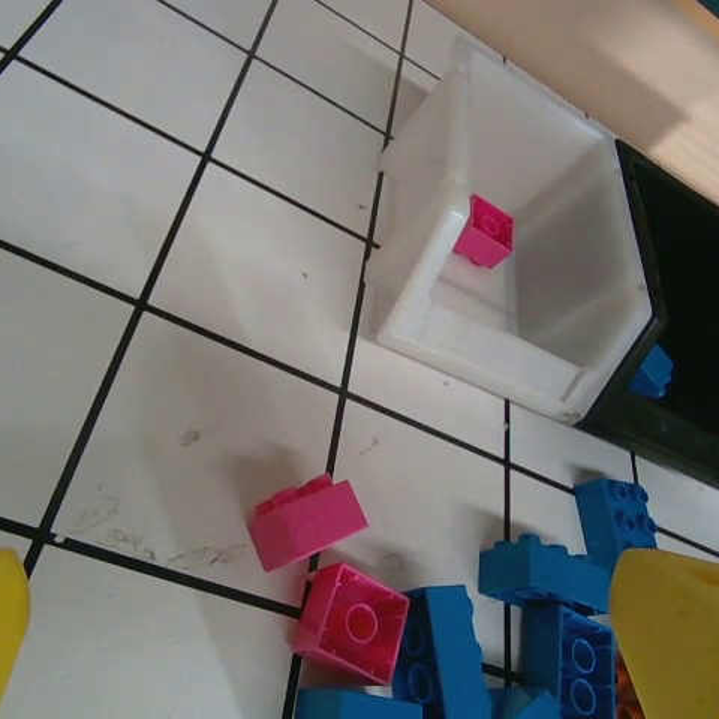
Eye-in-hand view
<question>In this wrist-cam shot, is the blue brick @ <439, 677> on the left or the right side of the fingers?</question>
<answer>My answer: right.</answer>
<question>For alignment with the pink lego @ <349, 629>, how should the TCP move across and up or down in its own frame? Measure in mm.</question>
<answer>The gripper should go 13 millimeters right and 104 millimeters down.</answer>
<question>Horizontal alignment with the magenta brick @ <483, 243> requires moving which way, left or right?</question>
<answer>Right, I think.</answer>
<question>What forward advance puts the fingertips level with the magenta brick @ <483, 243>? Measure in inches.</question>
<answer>10.8 inches forward.</answer>
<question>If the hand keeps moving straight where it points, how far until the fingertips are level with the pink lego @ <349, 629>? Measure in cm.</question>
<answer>About 7.5 centimeters.</answer>
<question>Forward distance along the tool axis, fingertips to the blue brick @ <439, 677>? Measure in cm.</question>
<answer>That'd be 6.7 centimeters.</answer>
